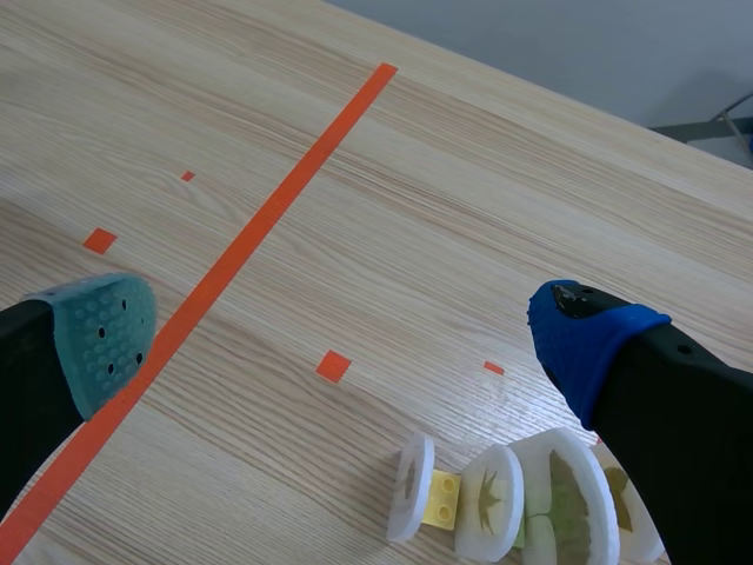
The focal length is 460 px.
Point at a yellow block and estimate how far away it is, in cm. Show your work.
Location: (440, 512)
Edge pixels: (437, 526), (449, 473)
Size in pixels = √((449 − 437)² + (526 − 473)²) = 54 px
Real size ≈ 3.3 cm
Depth = focal length × real size / size in pixels = 460 × 3.3 / 54 = 28.1 cm
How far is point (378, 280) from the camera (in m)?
0.377
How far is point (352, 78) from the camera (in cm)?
48.9
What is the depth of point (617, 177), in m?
0.460
